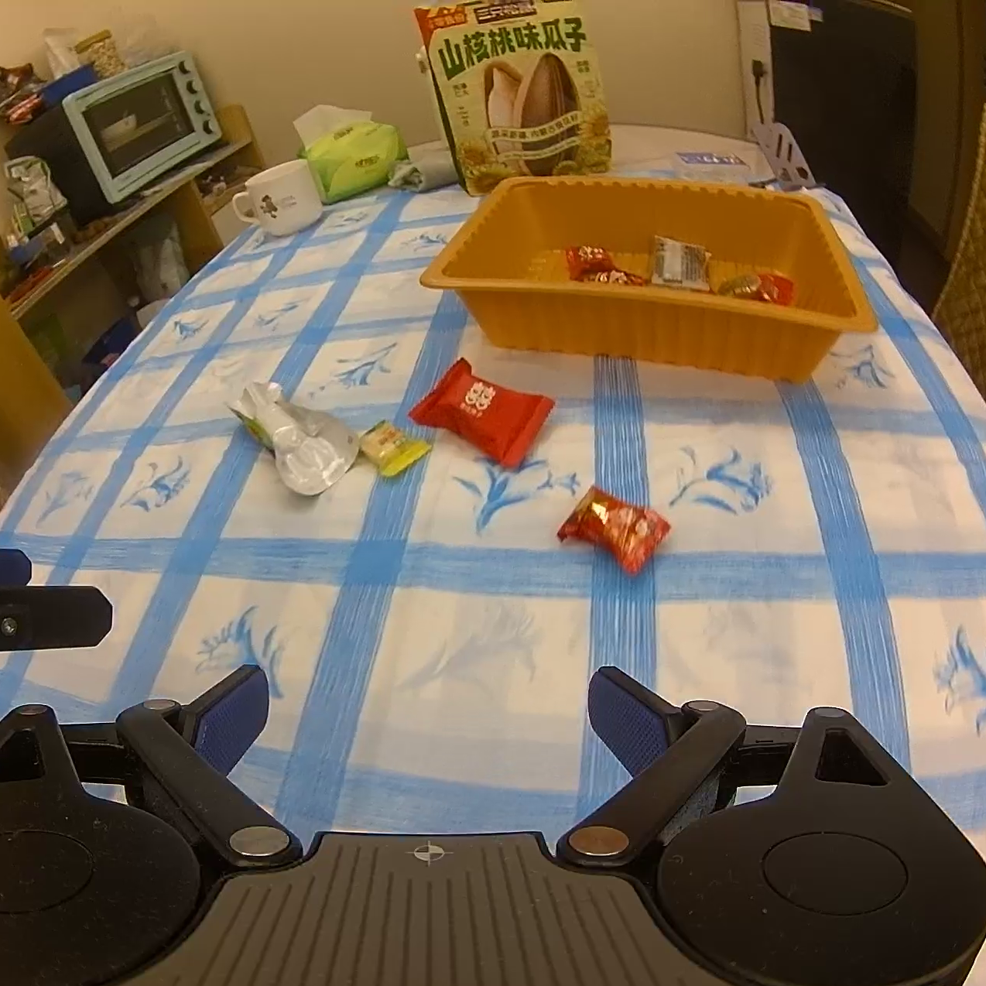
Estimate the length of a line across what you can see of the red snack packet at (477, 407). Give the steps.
True size ≈ 6.4 cm
Edge pixels: (435, 386), (534, 436)
Size in the image = √((534 − 435)² + (436 − 386)²) = 111 px
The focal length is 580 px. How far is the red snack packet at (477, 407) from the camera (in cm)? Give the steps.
Distance from the camera = focal length × true size / size in the image = 580 × 6.4 / 111 = 33.4 cm
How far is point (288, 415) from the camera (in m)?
0.35
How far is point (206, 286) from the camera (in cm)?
60.3
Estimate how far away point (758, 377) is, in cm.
31.0
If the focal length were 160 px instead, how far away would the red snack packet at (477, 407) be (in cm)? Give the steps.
Distance from the camera = focal length × true size / size in the image = 160 × 6.4 / 111 = 9.2 cm
